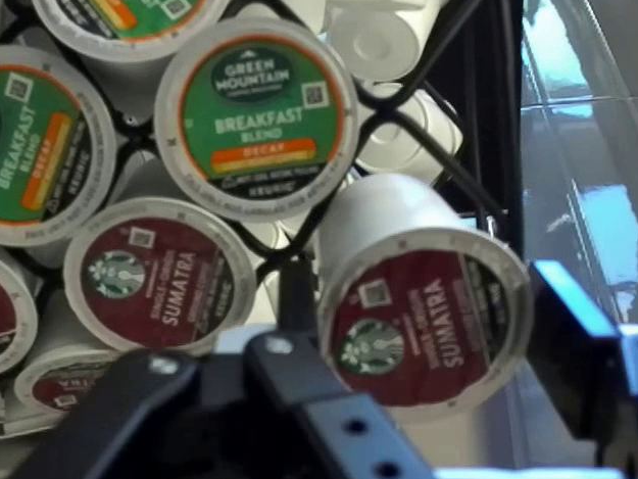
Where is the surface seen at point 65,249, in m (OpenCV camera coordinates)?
(-0.068, 0.003, 0.197)

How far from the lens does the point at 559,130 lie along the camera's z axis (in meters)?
0.993

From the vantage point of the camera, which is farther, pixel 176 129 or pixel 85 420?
pixel 176 129

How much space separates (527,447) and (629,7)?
78.5cm

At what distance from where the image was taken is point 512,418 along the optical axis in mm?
680

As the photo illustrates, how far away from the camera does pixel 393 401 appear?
173 mm

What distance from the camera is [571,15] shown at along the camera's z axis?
1.199 meters

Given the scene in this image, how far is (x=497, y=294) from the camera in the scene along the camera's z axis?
0.165 meters

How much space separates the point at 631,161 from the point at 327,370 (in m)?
0.886

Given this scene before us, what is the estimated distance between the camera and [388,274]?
6.40 inches

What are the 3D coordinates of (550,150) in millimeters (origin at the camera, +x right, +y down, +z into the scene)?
(293, -113, 967)

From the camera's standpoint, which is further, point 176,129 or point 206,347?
point 206,347

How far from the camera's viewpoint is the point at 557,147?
97.0cm

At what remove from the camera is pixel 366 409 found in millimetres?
101

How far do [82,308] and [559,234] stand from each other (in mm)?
736

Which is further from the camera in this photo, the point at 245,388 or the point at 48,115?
the point at 48,115
